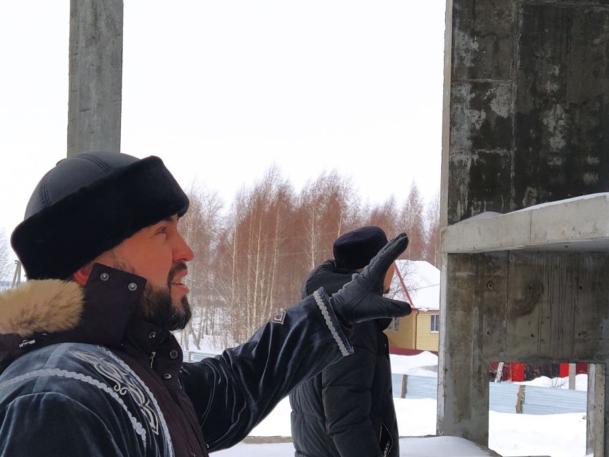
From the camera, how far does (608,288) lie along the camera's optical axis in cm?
912

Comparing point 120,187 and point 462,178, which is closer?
point 120,187

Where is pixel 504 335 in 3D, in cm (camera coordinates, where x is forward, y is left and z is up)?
(906, -216, -116)

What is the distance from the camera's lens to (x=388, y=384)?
3106 millimetres

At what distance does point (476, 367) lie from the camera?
9048 millimetres

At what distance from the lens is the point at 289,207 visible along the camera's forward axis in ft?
97.7

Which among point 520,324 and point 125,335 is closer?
point 125,335

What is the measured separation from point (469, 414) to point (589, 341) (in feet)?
4.97

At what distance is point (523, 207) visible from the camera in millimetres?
9485

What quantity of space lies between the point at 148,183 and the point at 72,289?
10.5 inches

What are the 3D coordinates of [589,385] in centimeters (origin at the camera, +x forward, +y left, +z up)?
(1294, -441, -243)

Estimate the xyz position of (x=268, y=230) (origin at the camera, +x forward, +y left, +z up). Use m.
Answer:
(28.49, 1.23, -0.09)

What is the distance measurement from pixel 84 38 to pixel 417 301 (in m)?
12.3

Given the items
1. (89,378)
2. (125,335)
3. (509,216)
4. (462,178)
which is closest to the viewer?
(89,378)

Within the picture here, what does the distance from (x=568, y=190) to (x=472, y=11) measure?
88.6 inches

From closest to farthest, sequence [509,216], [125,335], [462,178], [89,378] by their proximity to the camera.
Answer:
[89,378] → [125,335] → [509,216] → [462,178]

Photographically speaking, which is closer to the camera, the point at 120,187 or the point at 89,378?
the point at 89,378

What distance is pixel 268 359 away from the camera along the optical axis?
6.93ft

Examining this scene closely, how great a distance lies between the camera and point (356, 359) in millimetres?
2911

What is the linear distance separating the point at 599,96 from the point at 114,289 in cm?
903

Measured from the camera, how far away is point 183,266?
179 centimetres

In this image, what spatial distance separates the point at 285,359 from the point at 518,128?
7.92 meters

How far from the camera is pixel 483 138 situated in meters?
9.45
